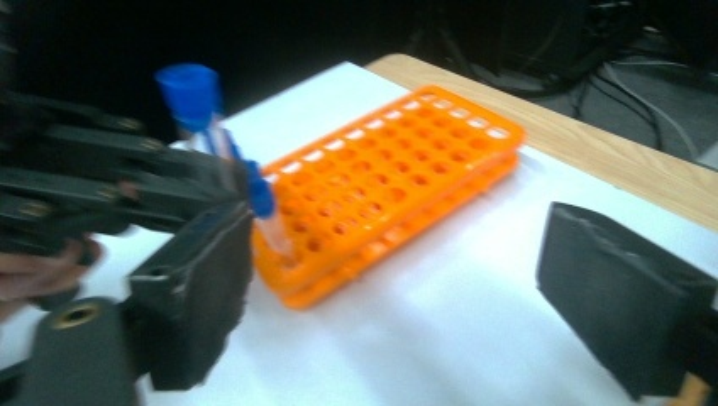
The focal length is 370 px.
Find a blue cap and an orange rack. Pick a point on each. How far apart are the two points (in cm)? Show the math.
Blue cap: pixel (188, 80), depth ≈ 12.2 cm
Orange rack: pixel (380, 178), depth ≈ 29.7 cm
Offset across the image ≈ 7.7 cm
Depth offset = 29.7 − 12.2 = 17.5 cm
Total distance = √(offset across the image² + depth offset²) = √(7.7² + 17.5²) = 19.1 cm
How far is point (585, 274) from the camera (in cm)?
7.8
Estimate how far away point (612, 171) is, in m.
0.353
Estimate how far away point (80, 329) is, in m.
0.056
